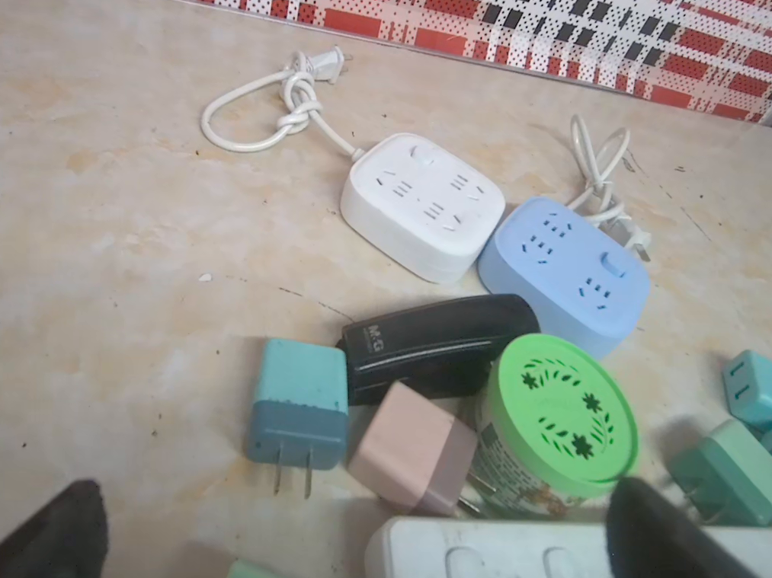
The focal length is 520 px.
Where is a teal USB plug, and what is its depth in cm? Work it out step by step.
Pixel: (301, 408)
Endpoints: (252, 412), (346, 427)
Span in the image = sqrt((346 - 252)**2 + (427 - 412)**2) = 95 px
Real span ~ 4.0 cm
Distance = focal length * real span / span in the image = 520 * 4.0 / 95 = 21.9 cm
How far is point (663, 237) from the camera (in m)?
0.45
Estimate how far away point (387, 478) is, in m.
0.22
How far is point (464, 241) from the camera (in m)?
0.32
